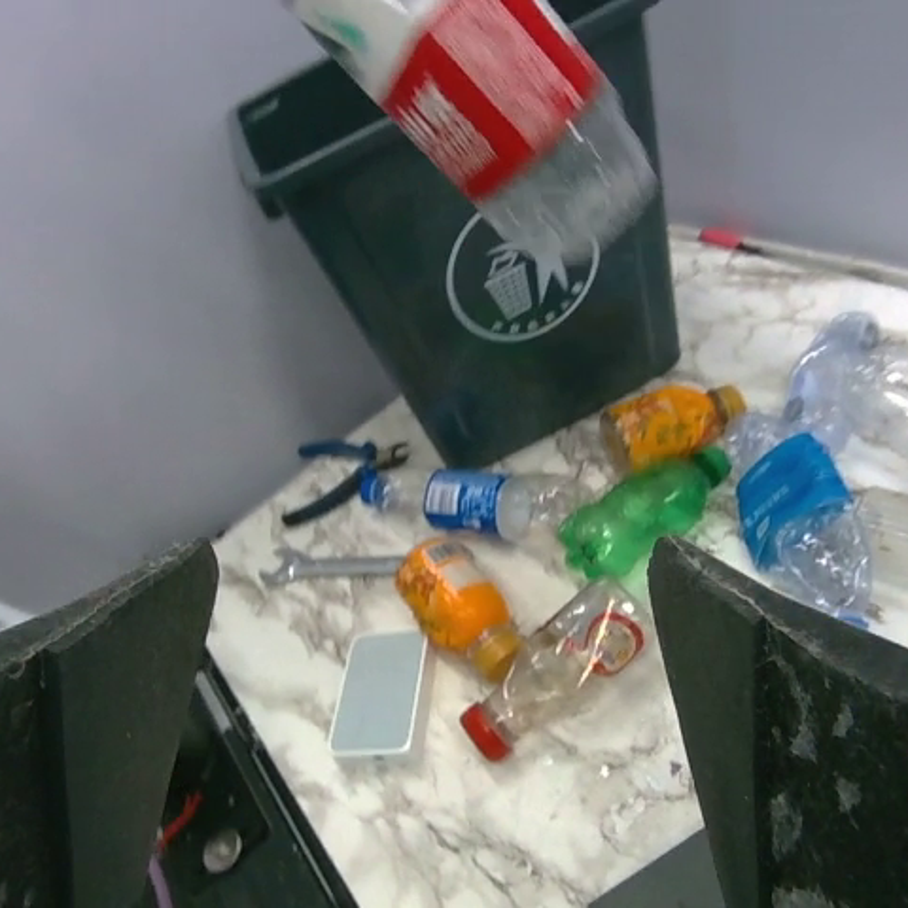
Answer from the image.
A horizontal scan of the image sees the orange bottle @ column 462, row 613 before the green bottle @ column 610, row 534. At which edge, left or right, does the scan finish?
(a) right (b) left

(a)

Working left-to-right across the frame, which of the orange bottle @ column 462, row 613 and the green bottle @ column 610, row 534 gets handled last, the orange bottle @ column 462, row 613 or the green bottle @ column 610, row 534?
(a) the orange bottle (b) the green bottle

(b)

